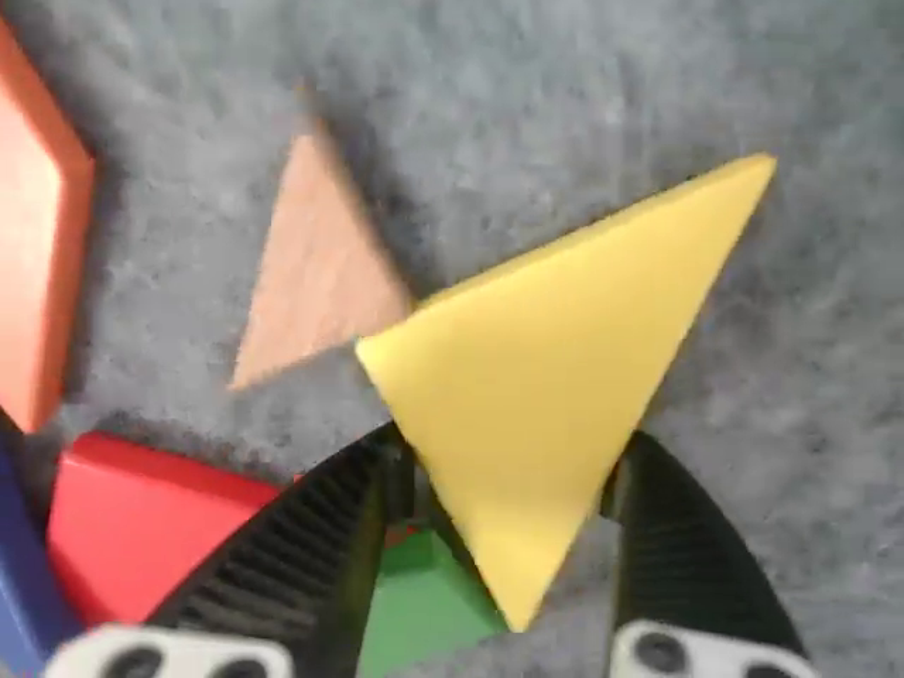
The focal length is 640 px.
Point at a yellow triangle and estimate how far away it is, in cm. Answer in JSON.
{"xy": [551, 373], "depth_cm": 10.4}
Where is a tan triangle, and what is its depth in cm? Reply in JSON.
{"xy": [318, 270], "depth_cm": 10.1}
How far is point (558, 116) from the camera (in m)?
0.10
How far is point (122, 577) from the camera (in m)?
0.12
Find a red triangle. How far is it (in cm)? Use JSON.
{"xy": [143, 524], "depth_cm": 11.8}
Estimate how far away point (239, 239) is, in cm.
10.6
